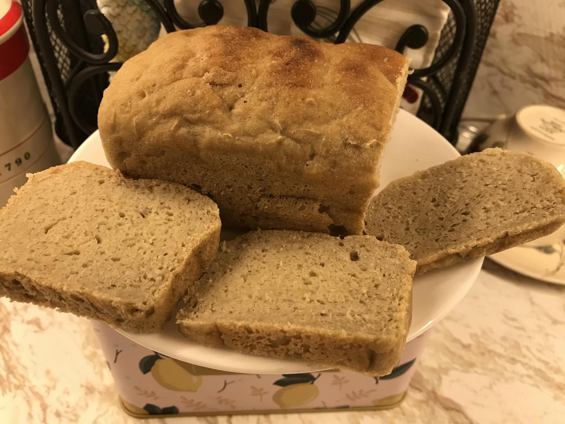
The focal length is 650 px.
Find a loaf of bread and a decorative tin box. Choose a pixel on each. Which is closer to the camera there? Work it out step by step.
Loaf of bread: pixel (258, 123), depth ≈ 36.9 cm
Decorative tin box: pixel (242, 391), depth ≈ 42.1 cm
Compare the depths: 36.9 < 42.1
Closer to the camera: loaf of bread
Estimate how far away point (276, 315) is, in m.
0.35
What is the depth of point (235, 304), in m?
0.36
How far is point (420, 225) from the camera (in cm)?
41.6
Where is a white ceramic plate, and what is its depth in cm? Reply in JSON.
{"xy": [426, 285], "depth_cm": 38.7}
